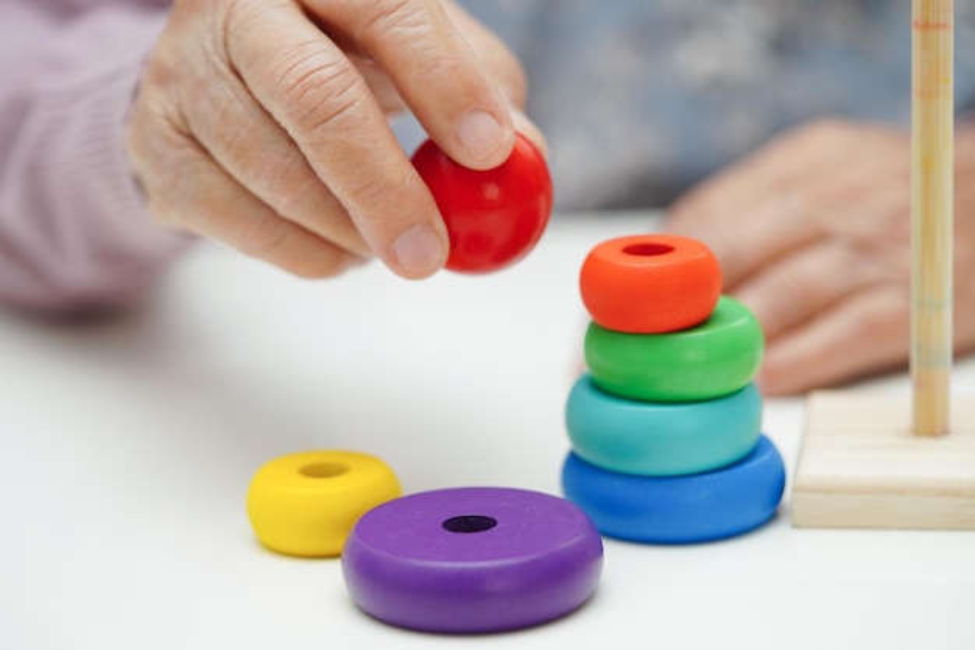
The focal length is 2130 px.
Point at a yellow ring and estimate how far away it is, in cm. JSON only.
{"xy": [316, 499], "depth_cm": 53.0}
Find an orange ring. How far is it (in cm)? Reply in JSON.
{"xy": [650, 284], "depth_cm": 52.6}
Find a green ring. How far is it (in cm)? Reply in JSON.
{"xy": [679, 357], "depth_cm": 52.8}
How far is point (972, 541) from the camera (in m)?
0.528
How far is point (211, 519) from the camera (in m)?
0.564
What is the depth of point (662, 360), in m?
0.529
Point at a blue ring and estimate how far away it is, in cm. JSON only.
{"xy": [679, 499], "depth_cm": 52.9}
